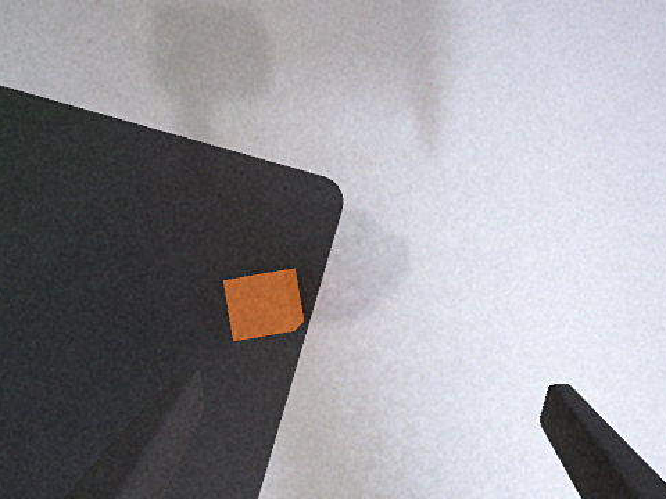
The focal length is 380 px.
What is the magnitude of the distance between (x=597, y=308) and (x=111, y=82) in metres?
0.358

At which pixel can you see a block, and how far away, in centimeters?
[264,304], 22.3 centimeters

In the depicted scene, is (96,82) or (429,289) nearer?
(429,289)

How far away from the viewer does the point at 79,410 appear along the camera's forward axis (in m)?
0.270

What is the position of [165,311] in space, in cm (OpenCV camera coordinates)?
(-11.2, 4.2, 26.5)

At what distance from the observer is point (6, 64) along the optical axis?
0.281 meters

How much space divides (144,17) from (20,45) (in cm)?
9.1

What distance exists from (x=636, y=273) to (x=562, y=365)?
0.075 metres

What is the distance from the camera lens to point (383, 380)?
25.0cm

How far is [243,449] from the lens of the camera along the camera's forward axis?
0.847 ft

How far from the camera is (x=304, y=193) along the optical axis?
0.846 ft

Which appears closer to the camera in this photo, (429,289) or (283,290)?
(283,290)

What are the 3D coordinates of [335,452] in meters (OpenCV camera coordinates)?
(0.002, 0.134, 0.252)

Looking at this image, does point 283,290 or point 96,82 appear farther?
point 96,82

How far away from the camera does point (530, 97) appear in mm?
245

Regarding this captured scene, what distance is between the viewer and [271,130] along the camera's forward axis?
0.857 feet

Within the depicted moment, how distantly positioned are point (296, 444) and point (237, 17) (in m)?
0.290

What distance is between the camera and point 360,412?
25.1cm
